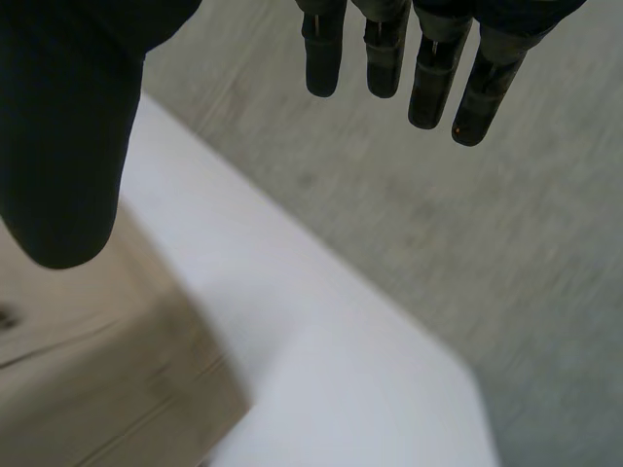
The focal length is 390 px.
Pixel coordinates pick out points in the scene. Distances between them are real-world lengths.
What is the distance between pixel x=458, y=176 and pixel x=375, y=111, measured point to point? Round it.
I get 0.16 meters.
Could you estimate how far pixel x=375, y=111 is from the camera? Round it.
0.60 meters.
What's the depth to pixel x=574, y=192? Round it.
That's 0.56 meters.
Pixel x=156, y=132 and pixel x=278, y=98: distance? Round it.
Somewhere around 0.21 meters.
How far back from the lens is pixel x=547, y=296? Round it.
Its depth is about 0.60 meters.
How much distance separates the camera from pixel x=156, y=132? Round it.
The camera is 0.64 meters from pixel x=156, y=132.
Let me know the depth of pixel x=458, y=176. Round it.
0.59 meters.
